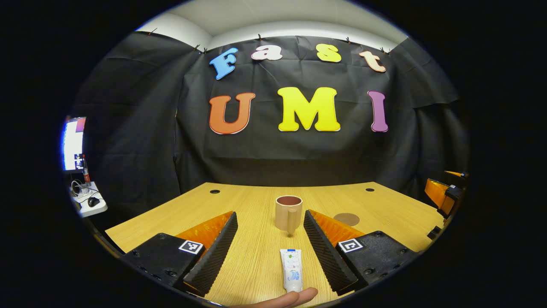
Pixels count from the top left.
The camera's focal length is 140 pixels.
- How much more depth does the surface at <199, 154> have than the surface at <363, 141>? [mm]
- 113 millimetres
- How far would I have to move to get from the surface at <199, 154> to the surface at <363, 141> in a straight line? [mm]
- 1057 millimetres
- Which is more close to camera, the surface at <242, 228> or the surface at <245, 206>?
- the surface at <242, 228>
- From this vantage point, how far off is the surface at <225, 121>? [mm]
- 816 millimetres
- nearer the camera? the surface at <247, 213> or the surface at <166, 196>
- the surface at <247, 213>
